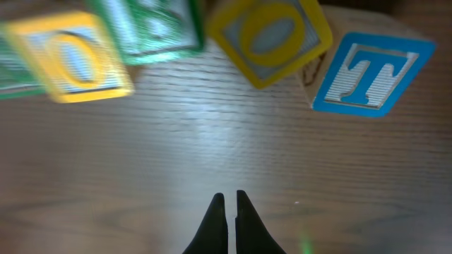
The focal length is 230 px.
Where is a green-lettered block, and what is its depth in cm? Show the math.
Pixel: (156, 30)
Edges: (109, 32), (203, 32)
Apparent size = 203 − 109 = 94 px
Actual size ≈ 2.8 cm
Distance = focal length × actual size ÷ apparent size = 230 × 2.8 ÷ 94 = 6.9 cm
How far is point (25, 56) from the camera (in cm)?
7.5
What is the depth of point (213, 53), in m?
0.10
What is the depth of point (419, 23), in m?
0.09
